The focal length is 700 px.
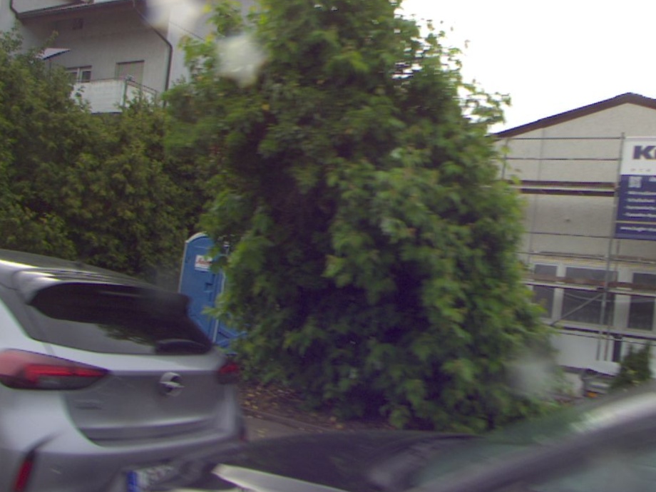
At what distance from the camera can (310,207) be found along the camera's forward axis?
7.06 m

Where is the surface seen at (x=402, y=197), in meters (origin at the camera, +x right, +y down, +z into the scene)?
(0.63, -0.39, 5.91)

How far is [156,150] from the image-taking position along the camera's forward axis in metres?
16.1

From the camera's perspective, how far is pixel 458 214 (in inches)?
258

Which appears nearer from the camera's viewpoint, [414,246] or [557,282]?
[414,246]

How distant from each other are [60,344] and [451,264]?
358 centimetres

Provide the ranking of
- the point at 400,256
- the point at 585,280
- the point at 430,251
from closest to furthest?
1. the point at 430,251
2. the point at 400,256
3. the point at 585,280

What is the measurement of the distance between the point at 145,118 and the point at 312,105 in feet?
32.3

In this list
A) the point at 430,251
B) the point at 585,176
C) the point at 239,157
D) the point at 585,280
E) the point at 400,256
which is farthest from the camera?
the point at 585,176

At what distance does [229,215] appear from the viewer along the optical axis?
24.6 feet

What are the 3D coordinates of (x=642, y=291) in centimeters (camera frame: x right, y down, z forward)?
(631, 88, 1366)

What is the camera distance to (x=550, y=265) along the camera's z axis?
15.8 metres

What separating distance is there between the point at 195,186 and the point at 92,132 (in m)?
2.66

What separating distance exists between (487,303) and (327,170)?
189cm

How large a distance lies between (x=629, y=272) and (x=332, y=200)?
34.9 ft

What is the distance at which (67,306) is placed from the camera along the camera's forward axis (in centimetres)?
358

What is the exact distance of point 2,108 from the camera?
13.0m

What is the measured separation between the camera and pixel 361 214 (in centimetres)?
594

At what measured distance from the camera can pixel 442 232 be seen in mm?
6074

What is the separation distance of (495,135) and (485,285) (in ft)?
4.85

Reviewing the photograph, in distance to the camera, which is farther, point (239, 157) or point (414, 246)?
point (239, 157)

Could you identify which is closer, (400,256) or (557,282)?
(400,256)

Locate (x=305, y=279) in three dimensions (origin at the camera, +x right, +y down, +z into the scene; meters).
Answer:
(-0.21, 0.32, 6.89)
